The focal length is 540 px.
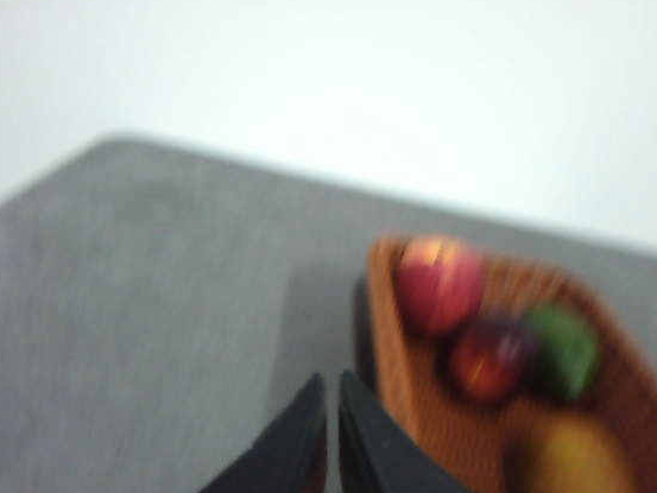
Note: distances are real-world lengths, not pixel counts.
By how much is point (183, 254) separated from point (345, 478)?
0.414m

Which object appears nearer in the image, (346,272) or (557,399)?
(557,399)

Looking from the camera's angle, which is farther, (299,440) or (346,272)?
(346,272)

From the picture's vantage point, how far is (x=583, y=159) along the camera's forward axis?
742 millimetres

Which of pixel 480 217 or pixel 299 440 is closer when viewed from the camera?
pixel 299 440

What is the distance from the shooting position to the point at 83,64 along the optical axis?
27.08 inches

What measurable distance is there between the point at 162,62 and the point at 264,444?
2.251ft

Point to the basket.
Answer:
[419, 437]

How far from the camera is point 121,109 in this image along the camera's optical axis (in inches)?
28.09

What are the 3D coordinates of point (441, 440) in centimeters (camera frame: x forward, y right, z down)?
(33.8, 7.1, 12.2)

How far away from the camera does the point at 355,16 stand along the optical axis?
67.1 centimetres

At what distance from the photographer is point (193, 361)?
367 millimetres

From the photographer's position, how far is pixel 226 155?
74.4cm

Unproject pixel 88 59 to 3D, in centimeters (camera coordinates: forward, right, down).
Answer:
(68.5, -29.9, -23.3)

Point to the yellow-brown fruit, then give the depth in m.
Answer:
(574, 478), 0.275 m

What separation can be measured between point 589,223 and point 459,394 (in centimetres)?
52.8

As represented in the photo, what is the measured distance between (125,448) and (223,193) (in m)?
0.402

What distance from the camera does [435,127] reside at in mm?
729

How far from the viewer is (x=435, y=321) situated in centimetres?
40.0
